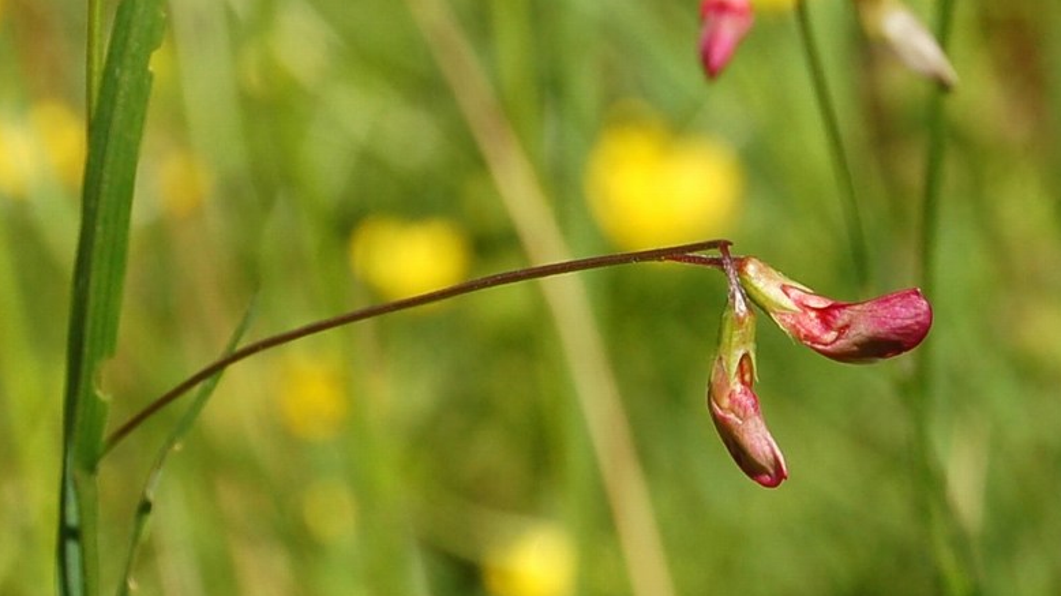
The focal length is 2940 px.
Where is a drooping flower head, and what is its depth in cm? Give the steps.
Pixel: (839, 318)
Opposite edges: (738, 280), (926, 334)
Span in pixels = √((926 - 738)² + (334 - 280)²) = 196 px
Physical span ≈ 1.4 cm
Depth = focal length · physical span / span in pixels = 2940 · 1.4 / 196 = 21.0 cm
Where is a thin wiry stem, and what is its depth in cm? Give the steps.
Pixel: (415, 300)
Opposite edges: (100, 449), (724, 237)
Span in pixels = √((724 - 100)² + (449 - 237)²) = 659 px
Physical span ≈ 4.5 cm
Depth = focal length · physical span / span in pixels = 2940 · 4.5 / 659 = 20.1 cm
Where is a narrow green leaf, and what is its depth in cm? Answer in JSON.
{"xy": [132, 66], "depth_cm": 21.0}
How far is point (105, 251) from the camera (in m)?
0.214
